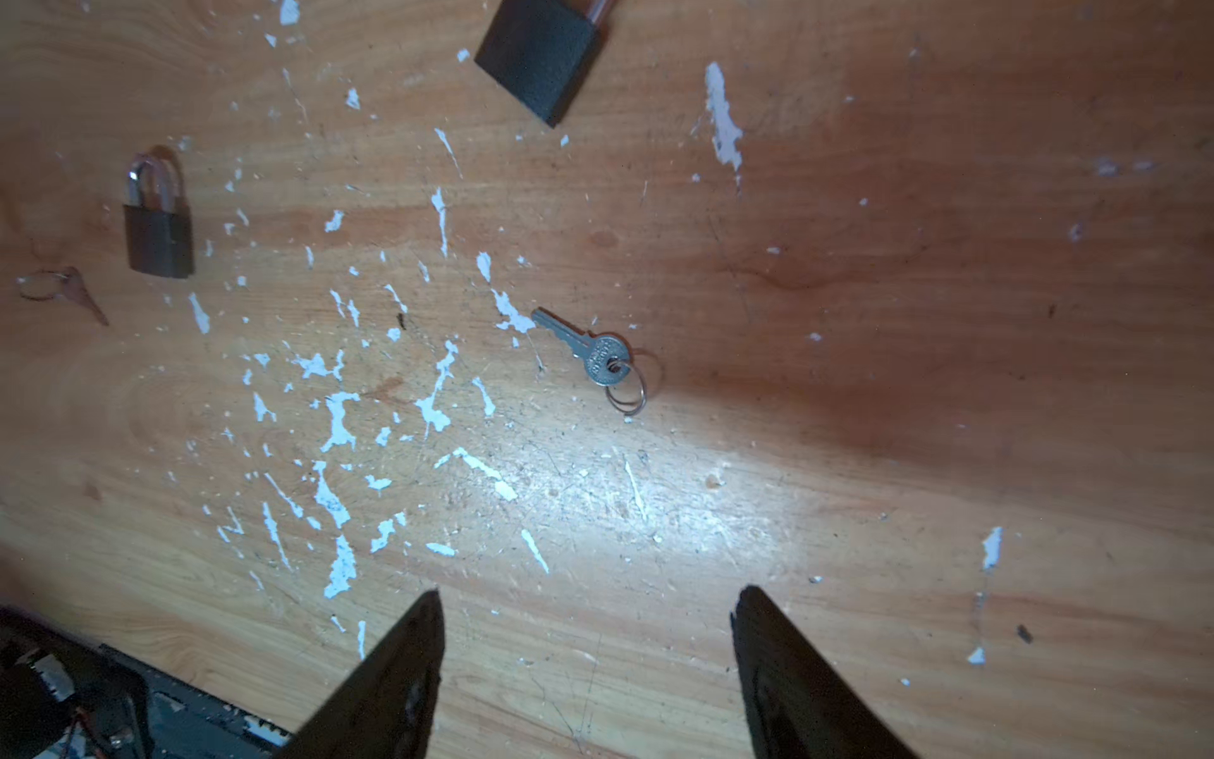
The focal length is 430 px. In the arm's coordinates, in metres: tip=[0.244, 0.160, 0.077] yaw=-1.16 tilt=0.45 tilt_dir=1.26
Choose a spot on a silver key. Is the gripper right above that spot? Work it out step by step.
Silver key: at (604, 349)
Where the gripper would land: (649, 486)
Offset right in the image ~ -0.016 m
Offset up in the image ~ 0.045 m
Image right, in the arm's axes = (cos(yaw), sin(yaw)) = (cos(-1.16), sin(-1.16)) = (0.399, -0.917)
Image up, in the arm's axes = (-sin(yaw), cos(yaw)) = (0.917, 0.399)
Move = offset right * image right + offset up * image up = -0.016 * (0.399, -0.917) + 0.045 * (0.917, 0.399) = (0.035, 0.033) m
Target = tip + move = (0.244, 0.160) + (0.035, 0.033) = (0.279, 0.193) m
Distance to move = sqrt(0.035**2 + 0.033**2) = 0.048 m
Lined up (within 0.02 m)? 0.048 >= 0.02, so no
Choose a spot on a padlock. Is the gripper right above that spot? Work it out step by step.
Padlock: at (158, 238)
Where the gripper would land: (649, 486)
Offset right in the image ~ -0.231 m
Offset up in the image ~ 0.088 m
Image right, in the arm's axes = (cos(yaw), sin(yaw)) = (cos(-1.16), sin(-1.16)) = (0.399, -0.917)
Image up, in the arm's axes = (-sin(yaw), cos(yaw)) = (0.917, 0.399)
Move = offset right * image right + offset up * image up = -0.231 * (0.399, -0.917) + 0.088 * (0.917, 0.399) = (-0.011, 0.247) m
Target = tip + move = (0.244, 0.160) + (-0.011, 0.247) = (0.233, 0.407) m
Distance to move = sqrt((-0.011)**2 + 0.247**2) = 0.247 m
Lined up (within 0.02 m)? 0.247 >= 0.02, so no
